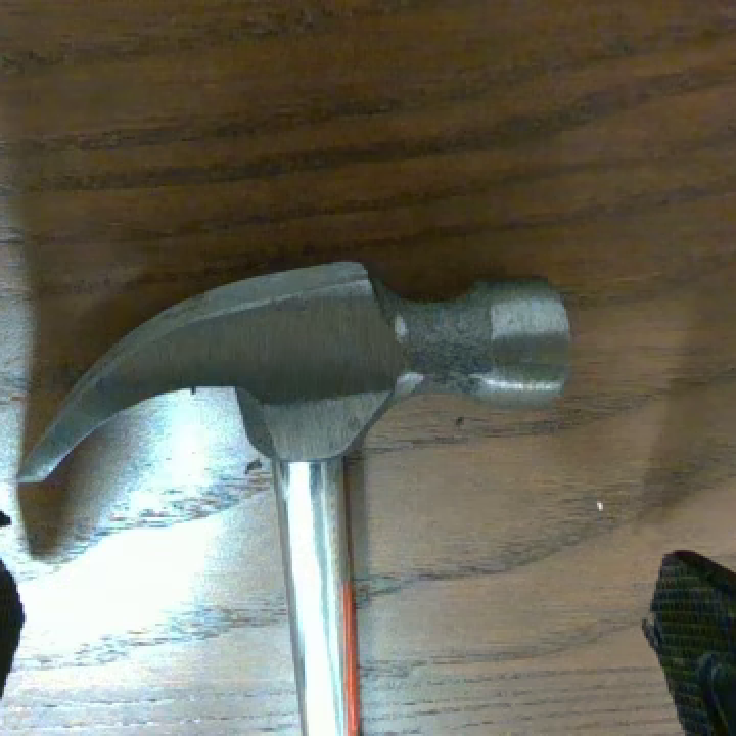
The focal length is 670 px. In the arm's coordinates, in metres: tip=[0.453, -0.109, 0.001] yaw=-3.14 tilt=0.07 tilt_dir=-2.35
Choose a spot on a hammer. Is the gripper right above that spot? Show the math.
Hammer: at (324, 348)
Where the gripper would land: (327, 597)
Error right in the image ≈ -0.001 m
Error up in the image ≈ 0.041 m
Image right, in the arm's axes = (cos(yaw), sin(yaw)) = (cos(-3.14), sin(-3.14)) = (-1.000, -0.002)
Image up, in the arm's axes = (-sin(yaw), cos(yaw)) = (0.002, -1.000)
Move = error right × image right + error up × image up = -0.001 × (-1.000, -0.002) + 0.041 × (0.002, -1.000) = (0.001, -0.041) m
Goal = tip + move = (0.453, -0.109) + (0.001, -0.041) = (0.454, -0.150) m
Distance to move = √(0.001² + (-0.041)²) = 0.041 m
Lined up (within 0.02 m)? 0.041 ≥ 0.02, so no
